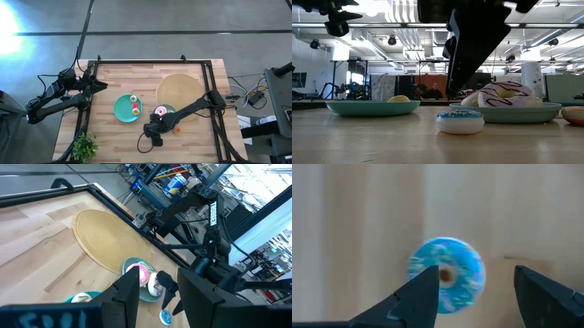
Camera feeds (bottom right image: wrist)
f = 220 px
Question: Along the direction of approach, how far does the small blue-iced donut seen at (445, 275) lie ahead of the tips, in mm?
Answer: 21

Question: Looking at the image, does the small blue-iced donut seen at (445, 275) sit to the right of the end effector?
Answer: no

